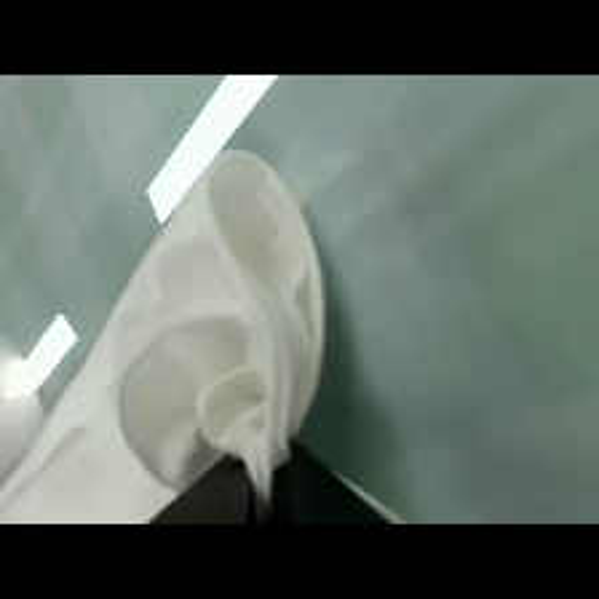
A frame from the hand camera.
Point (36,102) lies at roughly 27.1 cm from the camera.
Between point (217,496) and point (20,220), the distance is 22.7 cm.
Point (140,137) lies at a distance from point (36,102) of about 8.6 cm.
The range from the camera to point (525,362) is 12.1 cm.
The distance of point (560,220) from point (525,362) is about 2.8 cm.
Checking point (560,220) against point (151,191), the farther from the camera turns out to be point (151,191).
